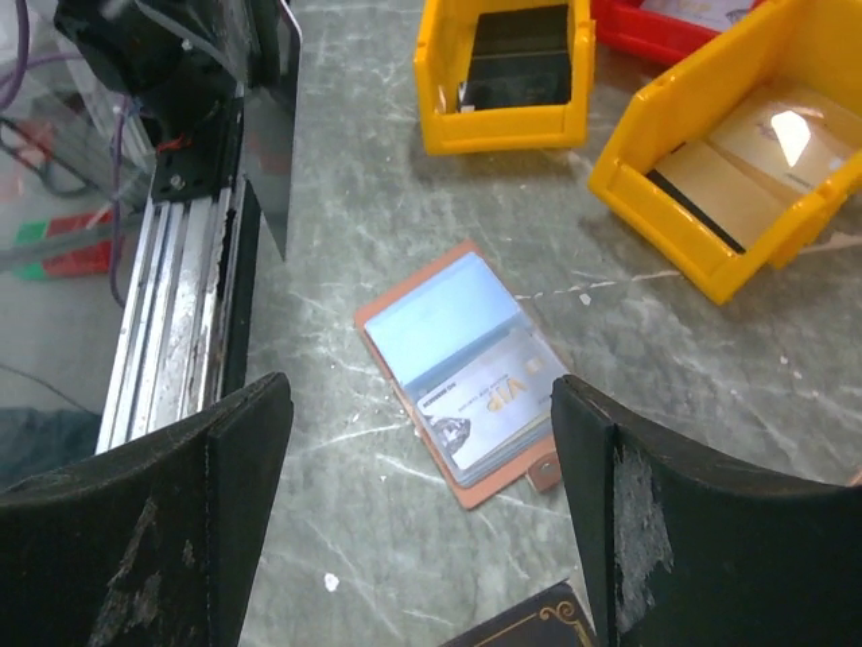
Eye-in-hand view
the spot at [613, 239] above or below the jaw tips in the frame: Above.
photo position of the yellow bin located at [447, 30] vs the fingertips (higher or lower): Higher.
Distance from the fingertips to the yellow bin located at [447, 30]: 371 mm.
